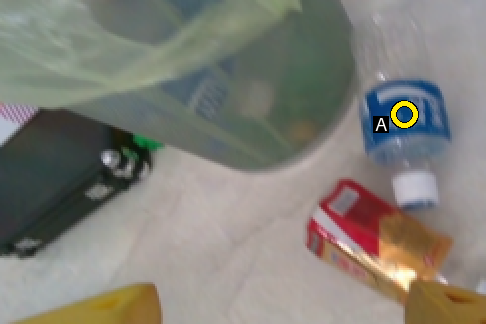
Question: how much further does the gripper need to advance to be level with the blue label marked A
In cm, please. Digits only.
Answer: 18.3

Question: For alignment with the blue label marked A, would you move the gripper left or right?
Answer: right

